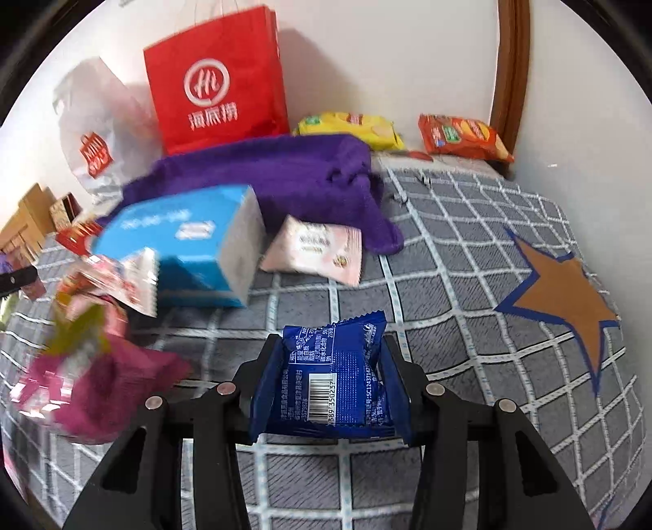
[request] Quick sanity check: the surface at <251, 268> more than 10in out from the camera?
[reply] No.
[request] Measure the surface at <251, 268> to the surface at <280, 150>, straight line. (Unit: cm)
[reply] ~24.6cm.
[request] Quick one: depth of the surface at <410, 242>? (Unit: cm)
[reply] ~21.0cm.
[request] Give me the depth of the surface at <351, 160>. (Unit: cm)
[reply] ~27.6cm.
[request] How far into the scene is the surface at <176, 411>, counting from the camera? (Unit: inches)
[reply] ~2.6in.
